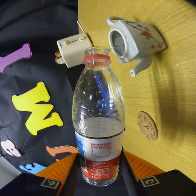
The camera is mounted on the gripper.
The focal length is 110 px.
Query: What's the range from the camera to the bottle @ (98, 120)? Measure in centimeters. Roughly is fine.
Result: 10 cm
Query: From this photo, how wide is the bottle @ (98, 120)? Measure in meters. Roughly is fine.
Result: 0.05 m
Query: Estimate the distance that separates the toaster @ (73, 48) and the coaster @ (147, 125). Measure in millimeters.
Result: 452 mm
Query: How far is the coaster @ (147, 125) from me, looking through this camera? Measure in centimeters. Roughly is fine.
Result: 32 cm
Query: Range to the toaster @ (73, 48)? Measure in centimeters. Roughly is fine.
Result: 38 cm
